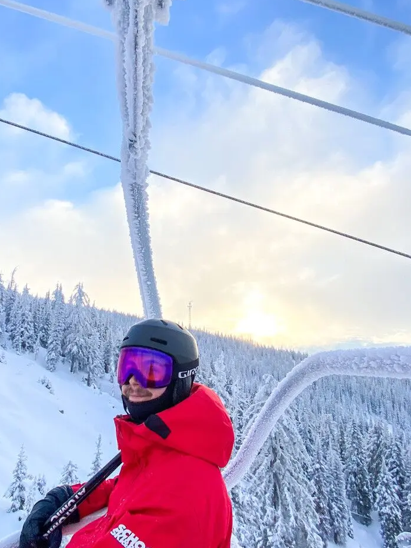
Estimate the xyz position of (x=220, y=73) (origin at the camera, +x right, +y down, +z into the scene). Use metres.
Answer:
(0.07, -1.10, 2.25)

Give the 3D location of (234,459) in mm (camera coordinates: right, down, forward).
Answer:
(152, 1041, 2370)

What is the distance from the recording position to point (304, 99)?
7.49 feet

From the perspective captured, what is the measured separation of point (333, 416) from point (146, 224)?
6125cm

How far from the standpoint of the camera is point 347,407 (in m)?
74.5

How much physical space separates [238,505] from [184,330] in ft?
53.7

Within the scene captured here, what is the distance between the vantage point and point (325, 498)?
1359 inches

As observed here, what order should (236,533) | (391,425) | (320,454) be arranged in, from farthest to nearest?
(391,425) → (320,454) → (236,533)

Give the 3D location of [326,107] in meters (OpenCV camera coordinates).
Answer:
(0.63, -0.88, 2.25)

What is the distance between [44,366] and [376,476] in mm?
40264

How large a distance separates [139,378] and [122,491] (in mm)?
530

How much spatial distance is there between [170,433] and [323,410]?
195 ft

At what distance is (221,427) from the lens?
1.90m

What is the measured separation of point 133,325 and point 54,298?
63.9m

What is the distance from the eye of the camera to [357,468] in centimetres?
4372

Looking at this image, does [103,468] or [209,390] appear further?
[103,468]

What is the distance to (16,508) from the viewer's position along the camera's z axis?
2617 centimetres

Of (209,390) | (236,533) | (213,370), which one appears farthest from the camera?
(213,370)

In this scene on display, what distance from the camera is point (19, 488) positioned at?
26.6 meters

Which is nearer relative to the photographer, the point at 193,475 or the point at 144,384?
the point at 193,475

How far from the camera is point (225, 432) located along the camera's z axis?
1.91m

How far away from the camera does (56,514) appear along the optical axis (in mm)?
2408

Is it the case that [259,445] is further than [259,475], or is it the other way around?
[259,475]
